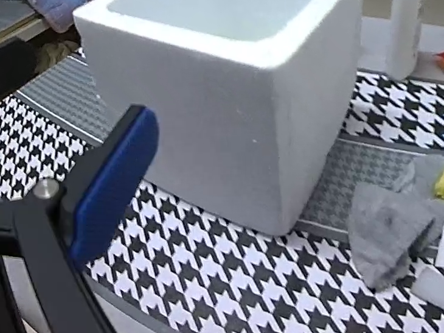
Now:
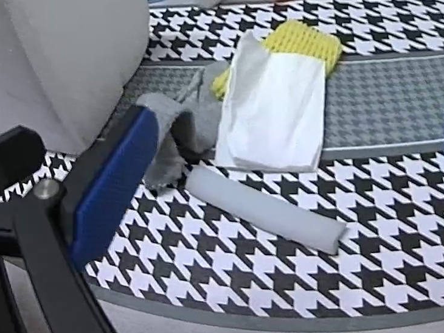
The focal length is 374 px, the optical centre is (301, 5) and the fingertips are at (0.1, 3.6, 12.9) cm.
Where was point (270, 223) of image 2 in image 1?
out of view
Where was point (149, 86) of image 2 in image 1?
[353, 167]
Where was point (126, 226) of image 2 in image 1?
[342, 322]
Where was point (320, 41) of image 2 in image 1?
out of view
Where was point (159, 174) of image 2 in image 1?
[388, 274]
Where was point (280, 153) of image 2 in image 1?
out of view
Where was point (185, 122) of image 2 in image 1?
[427, 229]
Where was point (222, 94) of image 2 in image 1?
out of view
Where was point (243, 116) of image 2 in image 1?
out of view
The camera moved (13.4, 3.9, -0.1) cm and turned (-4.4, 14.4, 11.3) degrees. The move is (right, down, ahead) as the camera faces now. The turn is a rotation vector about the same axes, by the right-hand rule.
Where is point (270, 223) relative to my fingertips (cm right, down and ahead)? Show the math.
Match in image 1: out of view, so can't triangulate
Depth: about 19.5 cm
Right of the camera: about -1.8 cm
Down from the camera: about 13.0 cm
From the fingertips = (right, down, depth) - fingertips = (-1.8, 13.0, 19.5) - (0.1, 3.6, 12.9) = (-1.9, 9.4, 6.6) cm
Between the fingers? no
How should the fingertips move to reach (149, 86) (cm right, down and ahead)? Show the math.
Match in image 1: (353, 167)
Lens distortion: too large to triangulate
Depth: about 32.9 cm
Right of the camera: about -14.5 cm
Down from the camera: about 7.7 cm
From the fingertips = (right, down, depth) - fingertips = (-14.5, 7.7, 32.9) - (0.1, 3.6, 12.9) = (-14.6, 4.1, 20.0) cm
Between the fingers? no
